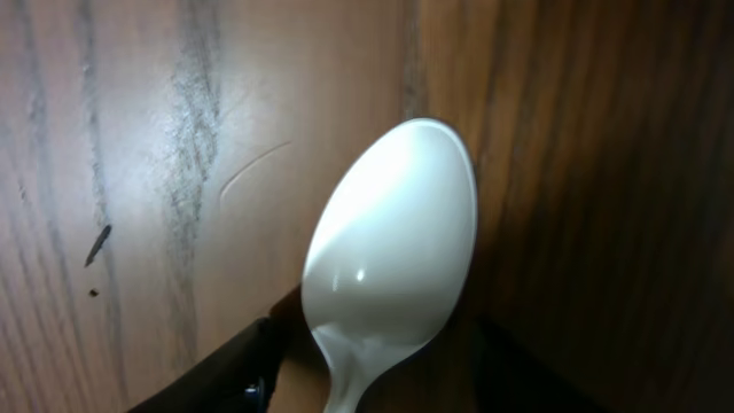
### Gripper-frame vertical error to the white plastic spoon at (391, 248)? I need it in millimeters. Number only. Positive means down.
-28

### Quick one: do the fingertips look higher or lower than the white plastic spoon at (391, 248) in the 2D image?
lower

